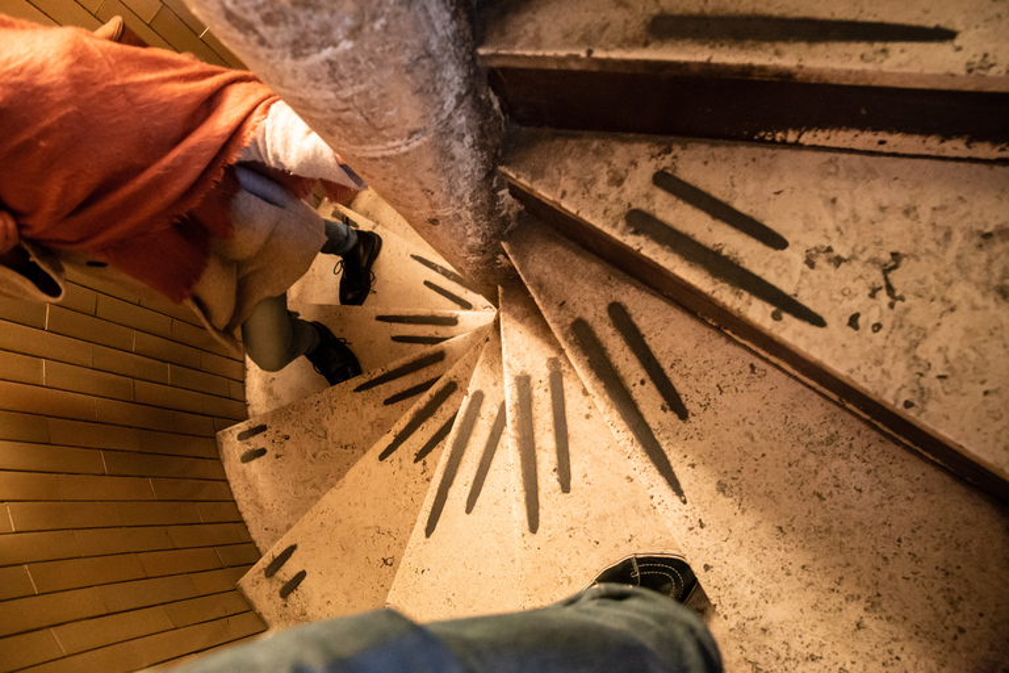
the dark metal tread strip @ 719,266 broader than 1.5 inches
no
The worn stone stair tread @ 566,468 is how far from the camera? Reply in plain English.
Around 27.8 inches.
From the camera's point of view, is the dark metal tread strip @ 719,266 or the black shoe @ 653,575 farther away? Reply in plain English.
That's the black shoe.
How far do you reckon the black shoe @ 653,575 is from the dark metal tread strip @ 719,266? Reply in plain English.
Estimated: 14.1 inches.
